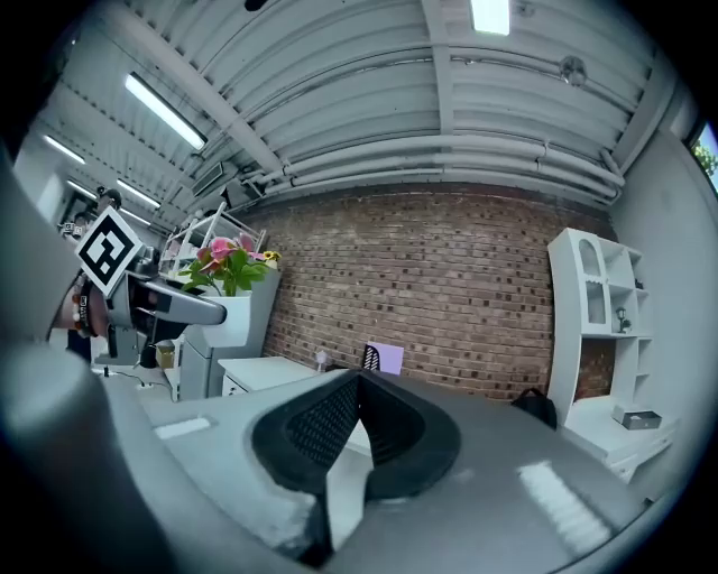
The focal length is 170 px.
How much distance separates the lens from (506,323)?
0.915 metres

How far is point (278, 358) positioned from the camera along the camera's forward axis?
1292 mm

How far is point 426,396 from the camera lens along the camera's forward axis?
0.073 metres

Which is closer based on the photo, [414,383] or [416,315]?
[414,383]

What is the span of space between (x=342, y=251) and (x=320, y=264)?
0.765ft

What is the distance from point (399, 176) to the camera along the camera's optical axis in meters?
1.486

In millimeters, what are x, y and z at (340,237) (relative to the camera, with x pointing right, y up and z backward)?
(-188, 444, -1511)

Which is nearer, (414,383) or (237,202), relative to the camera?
(414,383)

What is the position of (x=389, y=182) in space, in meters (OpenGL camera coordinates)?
(0.288, 1.040, -1.540)

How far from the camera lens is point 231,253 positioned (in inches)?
7.08

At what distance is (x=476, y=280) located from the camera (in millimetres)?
1058

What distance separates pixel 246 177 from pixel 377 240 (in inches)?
78.33

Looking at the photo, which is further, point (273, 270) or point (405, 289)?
point (273, 270)

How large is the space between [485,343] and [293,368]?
4.436 ft

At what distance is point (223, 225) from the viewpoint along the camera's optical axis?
151.4cm

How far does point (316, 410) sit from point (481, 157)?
171.7 centimetres

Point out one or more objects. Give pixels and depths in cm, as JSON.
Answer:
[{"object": "flowers", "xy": [227, 261], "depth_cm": 17.7}]

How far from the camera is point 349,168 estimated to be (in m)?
1.387
